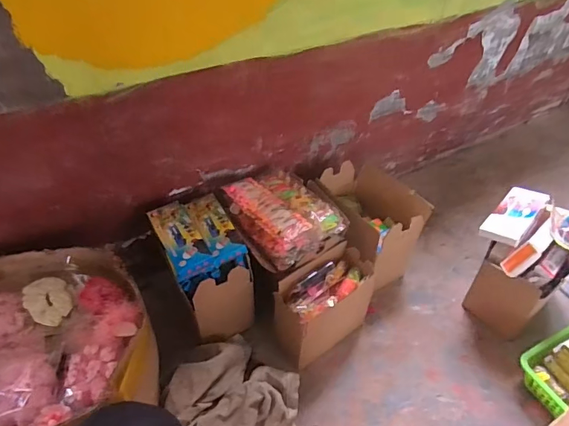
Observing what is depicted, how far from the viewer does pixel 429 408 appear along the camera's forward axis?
854mm

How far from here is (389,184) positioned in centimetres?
102.8

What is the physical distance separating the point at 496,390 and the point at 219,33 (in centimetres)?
88.7

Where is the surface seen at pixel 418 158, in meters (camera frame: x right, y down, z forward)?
(0.446, -0.180, 1.411)

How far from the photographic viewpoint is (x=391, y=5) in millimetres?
932

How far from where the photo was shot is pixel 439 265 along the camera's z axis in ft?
3.68

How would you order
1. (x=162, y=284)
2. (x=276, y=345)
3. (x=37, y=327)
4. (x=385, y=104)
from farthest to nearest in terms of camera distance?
(x=385, y=104), (x=162, y=284), (x=276, y=345), (x=37, y=327)

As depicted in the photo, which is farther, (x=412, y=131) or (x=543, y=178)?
(x=543, y=178)

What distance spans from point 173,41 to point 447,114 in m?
0.95

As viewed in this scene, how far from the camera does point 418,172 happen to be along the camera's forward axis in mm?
1419

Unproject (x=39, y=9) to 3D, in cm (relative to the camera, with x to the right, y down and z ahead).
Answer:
(-34.5, -28.6, 59.7)

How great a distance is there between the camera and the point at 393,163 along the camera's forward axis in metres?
1.35

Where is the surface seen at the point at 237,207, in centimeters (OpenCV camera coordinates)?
(-10.1, -1.2, 91.1)

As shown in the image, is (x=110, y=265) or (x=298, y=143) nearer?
(x=110, y=265)

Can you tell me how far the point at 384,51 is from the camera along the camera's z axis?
3.320ft

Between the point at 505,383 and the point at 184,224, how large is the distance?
737 mm

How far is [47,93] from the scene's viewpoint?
662 mm

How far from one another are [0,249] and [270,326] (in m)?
0.54

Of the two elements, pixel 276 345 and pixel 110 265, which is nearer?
pixel 110 265

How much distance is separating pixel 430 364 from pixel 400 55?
0.74 m

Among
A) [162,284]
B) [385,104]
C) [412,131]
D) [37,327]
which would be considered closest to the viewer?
[37,327]

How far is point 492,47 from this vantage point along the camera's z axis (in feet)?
4.23

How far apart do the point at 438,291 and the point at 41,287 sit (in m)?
0.87
